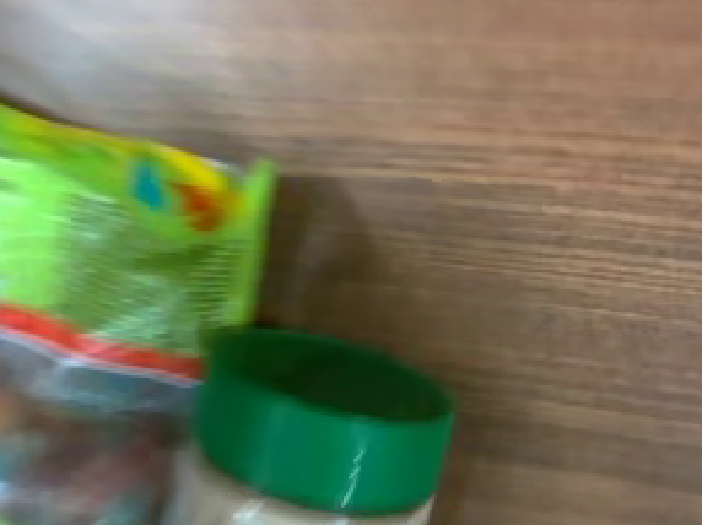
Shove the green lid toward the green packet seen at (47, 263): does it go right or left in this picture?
Left

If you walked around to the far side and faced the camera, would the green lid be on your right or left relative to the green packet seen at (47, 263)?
Left

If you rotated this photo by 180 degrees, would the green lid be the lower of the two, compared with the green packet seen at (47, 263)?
No

